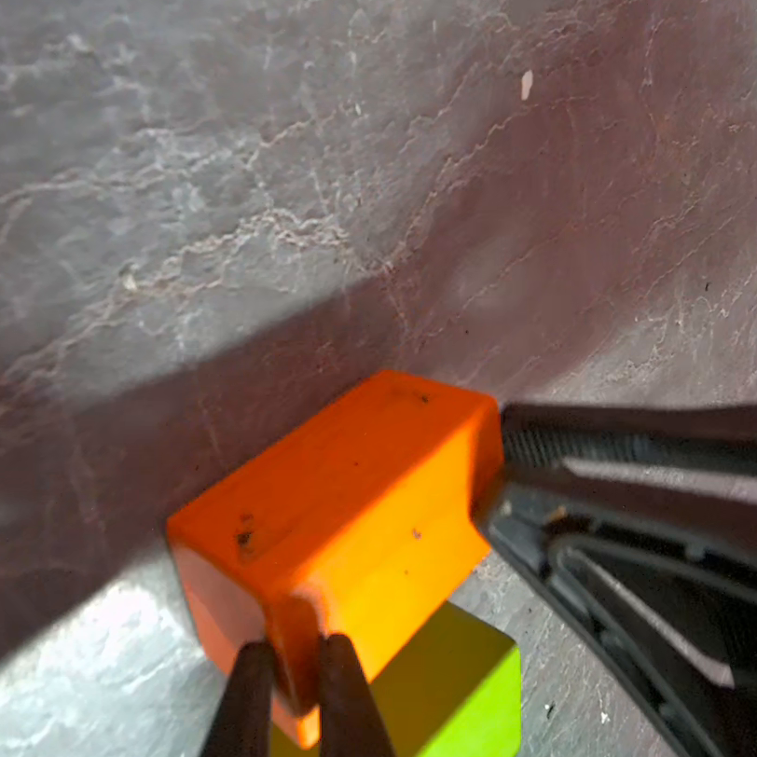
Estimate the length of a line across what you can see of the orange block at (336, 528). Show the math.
Physical size ≈ 6.5 cm
Edge pixels: (214, 661), (463, 390)
Size in pixels = √((463 - 214)² + (661 - 390)²) = 368 px
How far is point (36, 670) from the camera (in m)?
0.098
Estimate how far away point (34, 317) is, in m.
0.091
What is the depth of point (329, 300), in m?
0.130
